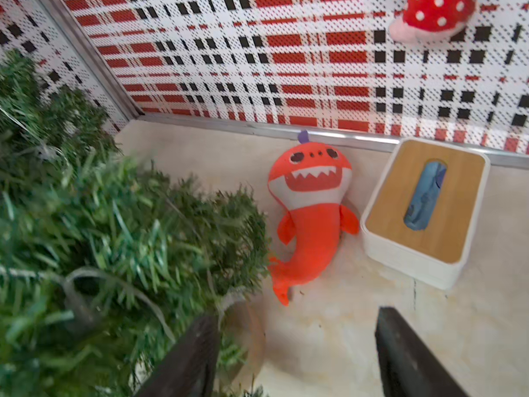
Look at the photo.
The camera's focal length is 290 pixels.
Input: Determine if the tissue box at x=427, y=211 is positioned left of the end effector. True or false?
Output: false
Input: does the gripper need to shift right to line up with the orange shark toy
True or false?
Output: true
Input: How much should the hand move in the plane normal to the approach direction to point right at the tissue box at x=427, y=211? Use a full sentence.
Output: In the gripper frame, pointing the fingers straight at the tissue box at x=427, y=211 calls for a shift of 17.2 centimetres to the right and 12.6 centimetres down.
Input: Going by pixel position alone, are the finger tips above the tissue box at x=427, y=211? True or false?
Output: False.
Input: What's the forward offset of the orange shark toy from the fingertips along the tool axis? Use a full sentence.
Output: The gripper's remaining advance to be level with the orange shark toy is 27.2 centimetres.
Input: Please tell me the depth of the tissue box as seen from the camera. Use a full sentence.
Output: Measured from the camera, the tissue box is 37.7 centimetres away.
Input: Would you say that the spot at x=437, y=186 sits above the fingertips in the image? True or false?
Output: True.
